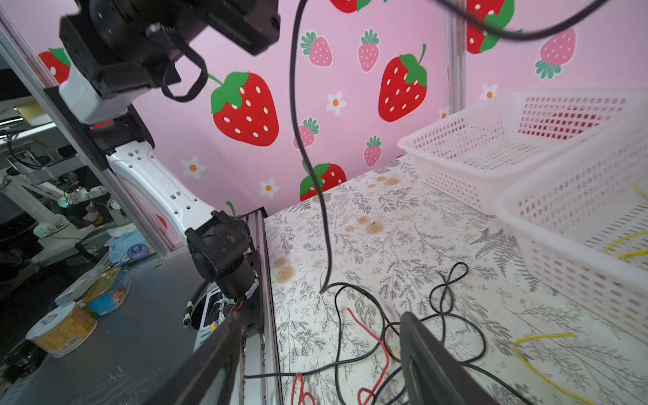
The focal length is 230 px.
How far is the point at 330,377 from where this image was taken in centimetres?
27.3

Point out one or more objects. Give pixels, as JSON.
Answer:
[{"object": "red cable", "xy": [387, 357]}, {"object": "black cable", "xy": [297, 127]}]

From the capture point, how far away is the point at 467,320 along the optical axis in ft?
0.895

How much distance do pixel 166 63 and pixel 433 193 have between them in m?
0.507

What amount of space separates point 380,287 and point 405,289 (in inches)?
1.45

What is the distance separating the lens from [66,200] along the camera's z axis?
88.5cm

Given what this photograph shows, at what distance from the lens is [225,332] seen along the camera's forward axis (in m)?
0.081

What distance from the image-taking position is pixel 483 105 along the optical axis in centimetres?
56.1

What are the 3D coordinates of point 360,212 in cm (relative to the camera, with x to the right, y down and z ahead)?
(9.4, 3.4, 53.4)

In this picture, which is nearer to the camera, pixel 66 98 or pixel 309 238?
pixel 66 98

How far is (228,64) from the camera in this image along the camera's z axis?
563 millimetres

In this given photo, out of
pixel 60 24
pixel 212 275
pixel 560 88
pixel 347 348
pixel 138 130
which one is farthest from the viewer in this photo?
pixel 560 88

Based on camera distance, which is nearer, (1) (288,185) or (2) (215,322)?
(2) (215,322)

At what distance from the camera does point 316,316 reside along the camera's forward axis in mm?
348

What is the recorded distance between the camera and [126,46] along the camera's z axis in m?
0.178

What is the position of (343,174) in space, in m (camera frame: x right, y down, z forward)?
(0.078, -0.070, 0.757)

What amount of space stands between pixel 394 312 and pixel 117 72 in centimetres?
40.0

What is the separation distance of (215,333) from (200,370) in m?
0.015
